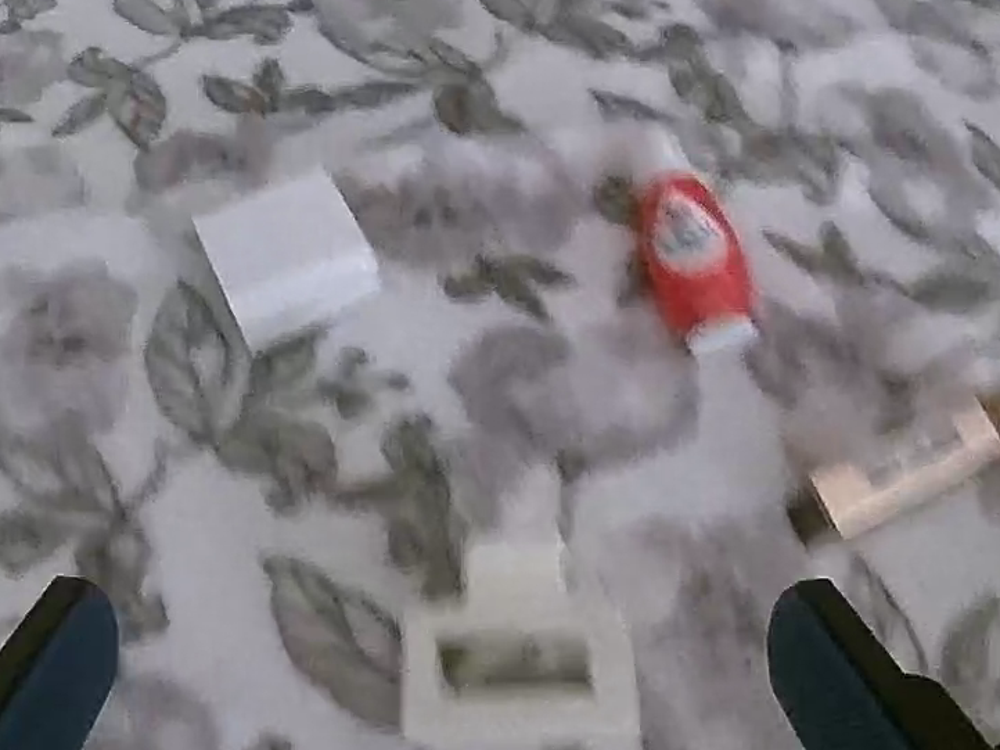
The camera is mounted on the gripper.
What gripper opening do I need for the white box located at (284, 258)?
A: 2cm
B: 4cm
B
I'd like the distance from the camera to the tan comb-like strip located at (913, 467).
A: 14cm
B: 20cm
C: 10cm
B
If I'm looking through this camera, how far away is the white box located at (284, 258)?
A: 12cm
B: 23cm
B
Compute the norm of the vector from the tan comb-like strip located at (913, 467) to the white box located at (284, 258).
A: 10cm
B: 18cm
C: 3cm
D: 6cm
B
